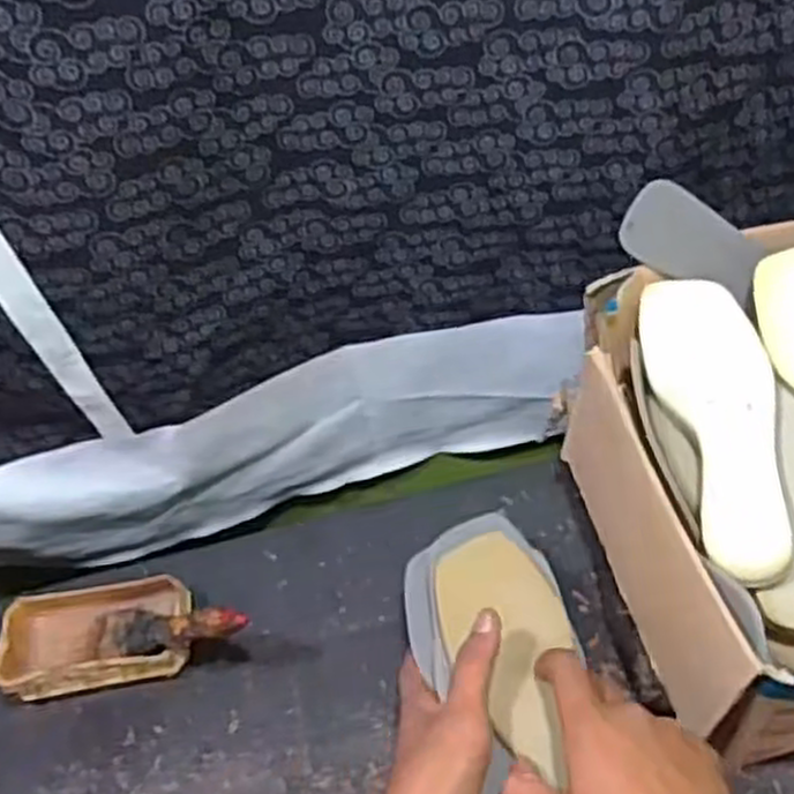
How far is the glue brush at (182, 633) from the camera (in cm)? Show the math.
Edge pixels: (99, 634), (247, 624)
Real size across the view ≈ 10.4 cm
Size in pixels = √((247 - 99)² + (634 - 624)²) = 148 px
Focal length ≈ 900 px
Distance = focal length · real size / size in pixels = 900 · 10.4 / 148 = 63.2 cm
